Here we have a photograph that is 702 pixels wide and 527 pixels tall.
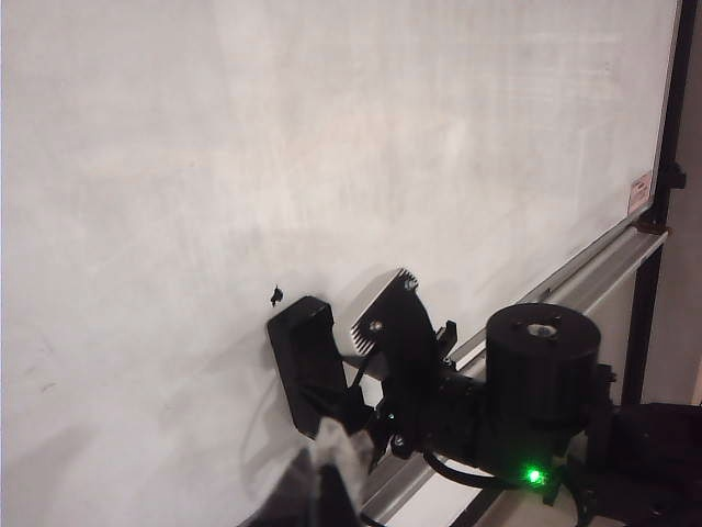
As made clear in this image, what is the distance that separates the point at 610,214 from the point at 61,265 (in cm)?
78.8

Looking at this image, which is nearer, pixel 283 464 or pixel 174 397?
pixel 174 397

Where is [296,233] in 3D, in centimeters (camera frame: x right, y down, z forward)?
(-4.9, -2.4, 38.6)

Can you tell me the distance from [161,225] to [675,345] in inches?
44.50

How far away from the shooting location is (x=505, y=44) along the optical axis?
1.631 feet

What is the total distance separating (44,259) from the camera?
10.76 inches

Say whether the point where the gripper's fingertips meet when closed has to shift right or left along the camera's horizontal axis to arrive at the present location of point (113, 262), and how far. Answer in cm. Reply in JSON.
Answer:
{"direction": "left", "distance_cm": 13.8}

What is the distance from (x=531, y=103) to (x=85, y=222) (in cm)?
47.0

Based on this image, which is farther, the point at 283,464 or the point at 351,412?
the point at 283,464

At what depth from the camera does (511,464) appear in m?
0.310

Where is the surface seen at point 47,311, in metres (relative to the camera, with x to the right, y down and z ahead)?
(-0.176, 0.026, 0.281)

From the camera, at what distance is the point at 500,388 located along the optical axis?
11.99 inches

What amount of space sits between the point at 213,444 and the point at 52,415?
123 millimetres

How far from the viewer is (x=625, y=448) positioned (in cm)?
28.6

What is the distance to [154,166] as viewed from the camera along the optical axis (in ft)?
0.983

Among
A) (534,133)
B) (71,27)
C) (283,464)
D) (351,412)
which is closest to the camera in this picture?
(71,27)

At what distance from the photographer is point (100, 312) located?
30.2 centimetres

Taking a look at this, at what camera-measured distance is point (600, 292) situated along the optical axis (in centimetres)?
72.9

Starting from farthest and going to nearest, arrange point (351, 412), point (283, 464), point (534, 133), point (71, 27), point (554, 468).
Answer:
point (534, 133), point (283, 464), point (351, 412), point (554, 468), point (71, 27)

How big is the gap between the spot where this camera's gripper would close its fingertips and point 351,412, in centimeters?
27.8

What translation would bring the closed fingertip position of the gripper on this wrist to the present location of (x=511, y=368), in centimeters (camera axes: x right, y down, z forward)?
(9.8, 2.3, 19.9)

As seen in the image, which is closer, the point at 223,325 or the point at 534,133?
the point at 223,325

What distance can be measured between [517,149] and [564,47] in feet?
0.433

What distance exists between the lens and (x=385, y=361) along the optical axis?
0.330 meters

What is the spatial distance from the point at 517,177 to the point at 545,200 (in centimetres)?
8.7

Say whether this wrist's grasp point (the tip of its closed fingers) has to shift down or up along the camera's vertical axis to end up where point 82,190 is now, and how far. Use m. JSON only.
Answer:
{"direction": "up", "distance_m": 0.079}

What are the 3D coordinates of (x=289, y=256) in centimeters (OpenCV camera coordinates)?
(-5.6, -0.7, 38.8)
